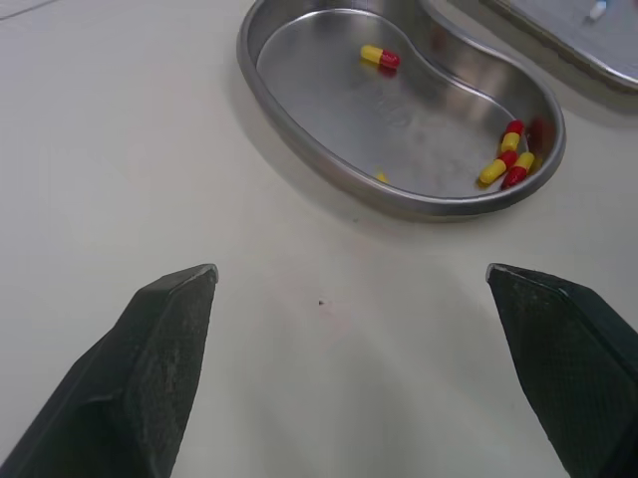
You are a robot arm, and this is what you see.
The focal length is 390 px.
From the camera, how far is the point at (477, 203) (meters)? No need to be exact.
0.16

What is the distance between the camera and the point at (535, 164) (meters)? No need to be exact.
0.18

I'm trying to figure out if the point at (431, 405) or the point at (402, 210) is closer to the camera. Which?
point at (431, 405)

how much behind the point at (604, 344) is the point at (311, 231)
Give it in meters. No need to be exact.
0.11

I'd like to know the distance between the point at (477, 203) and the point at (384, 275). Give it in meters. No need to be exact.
0.05

